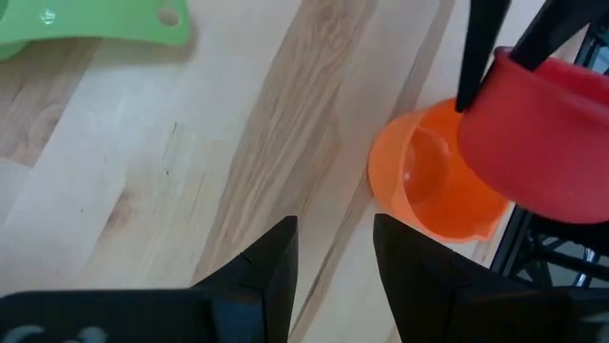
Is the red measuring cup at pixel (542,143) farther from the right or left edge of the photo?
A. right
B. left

B.

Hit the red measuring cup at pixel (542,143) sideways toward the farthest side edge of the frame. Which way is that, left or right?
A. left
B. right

A.

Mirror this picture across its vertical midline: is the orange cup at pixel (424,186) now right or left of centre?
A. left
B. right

A.

